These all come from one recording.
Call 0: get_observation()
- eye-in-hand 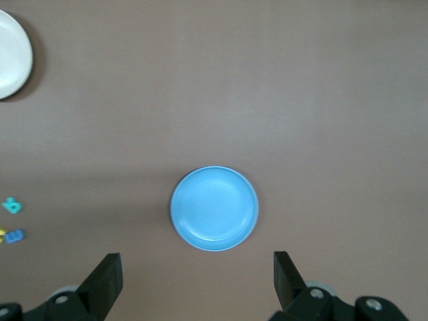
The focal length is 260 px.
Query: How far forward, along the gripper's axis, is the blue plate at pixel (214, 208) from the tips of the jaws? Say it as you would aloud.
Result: Forty-three centimetres.
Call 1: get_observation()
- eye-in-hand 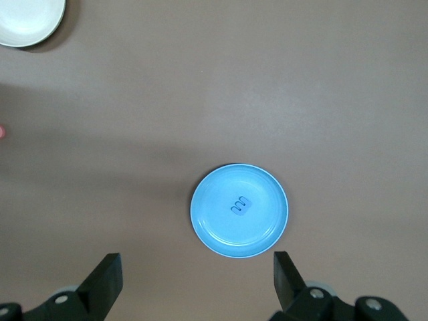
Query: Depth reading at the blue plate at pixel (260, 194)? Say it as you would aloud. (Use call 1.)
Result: Fifty-three centimetres.
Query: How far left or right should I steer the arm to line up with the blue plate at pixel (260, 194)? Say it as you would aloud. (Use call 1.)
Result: Eleven centimetres right.
